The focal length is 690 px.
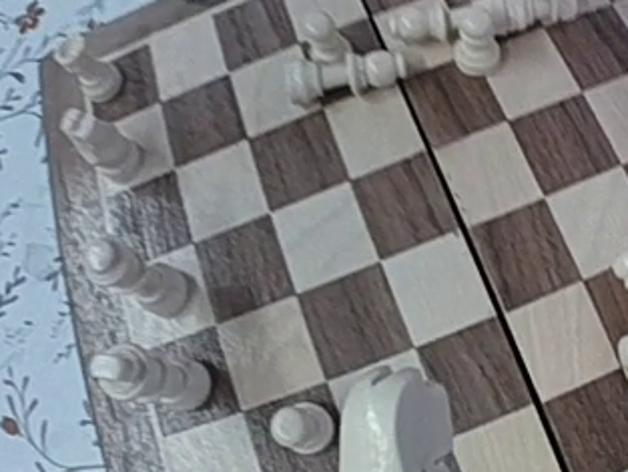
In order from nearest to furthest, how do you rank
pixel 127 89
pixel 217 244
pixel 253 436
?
pixel 253 436 → pixel 217 244 → pixel 127 89

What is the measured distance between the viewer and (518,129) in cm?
22.4

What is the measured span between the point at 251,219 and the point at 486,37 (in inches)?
4.09

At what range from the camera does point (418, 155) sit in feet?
0.753

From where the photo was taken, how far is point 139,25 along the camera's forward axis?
0.276 meters

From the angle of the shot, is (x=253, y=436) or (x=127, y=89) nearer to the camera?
(x=253, y=436)

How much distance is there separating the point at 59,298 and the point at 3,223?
0.050 m

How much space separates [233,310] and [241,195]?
0.133 ft

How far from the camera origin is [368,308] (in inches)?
8.59

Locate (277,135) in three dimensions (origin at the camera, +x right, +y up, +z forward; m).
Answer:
(-0.013, 0.036, 0.244)

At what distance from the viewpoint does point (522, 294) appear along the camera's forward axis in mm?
208

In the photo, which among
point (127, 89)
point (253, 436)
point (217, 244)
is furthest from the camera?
point (127, 89)

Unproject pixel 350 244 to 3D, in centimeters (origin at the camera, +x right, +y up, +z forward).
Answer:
(1.2, -0.3, 22.6)

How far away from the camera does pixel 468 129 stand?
228 mm

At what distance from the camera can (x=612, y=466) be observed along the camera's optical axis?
186 millimetres

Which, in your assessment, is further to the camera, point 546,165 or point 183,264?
point 183,264

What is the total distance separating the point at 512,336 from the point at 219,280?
0.325 ft

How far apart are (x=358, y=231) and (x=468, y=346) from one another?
5.2cm

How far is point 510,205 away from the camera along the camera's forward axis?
0.713ft

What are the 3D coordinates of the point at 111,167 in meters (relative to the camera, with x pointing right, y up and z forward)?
(-0.076, 0.024, 0.247)

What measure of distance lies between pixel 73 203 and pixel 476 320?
15.7 cm

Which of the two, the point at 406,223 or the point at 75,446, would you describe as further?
the point at 75,446

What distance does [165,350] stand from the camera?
231mm
